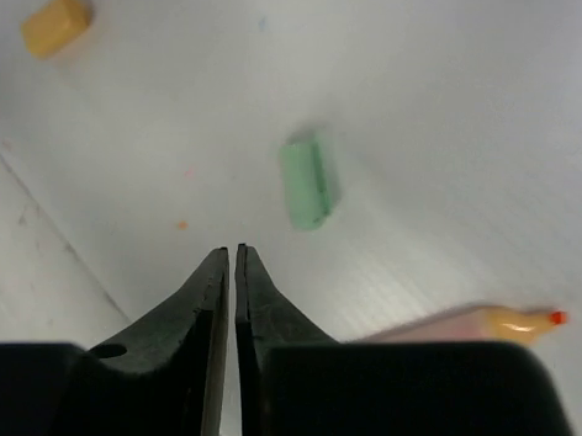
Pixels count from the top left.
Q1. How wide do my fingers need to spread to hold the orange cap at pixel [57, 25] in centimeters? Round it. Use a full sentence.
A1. The physical width of the orange cap at pixel [57, 25] comes out to 3cm.

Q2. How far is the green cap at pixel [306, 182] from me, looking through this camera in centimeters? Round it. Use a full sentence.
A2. The green cap at pixel [306, 182] lies at roughly 22cm from the camera.

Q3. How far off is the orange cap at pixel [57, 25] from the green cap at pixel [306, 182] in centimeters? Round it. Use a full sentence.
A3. The estimated distance from the orange cap at pixel [57, 25] to the green cap at pixel [306, 182] is 18cm.

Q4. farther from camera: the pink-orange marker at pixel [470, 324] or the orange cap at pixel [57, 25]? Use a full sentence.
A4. Measured from the camera, the farther of the pink-orange marker at pixel [470, 324] and the orange cap at pixel [57, 25] is the orange cap.

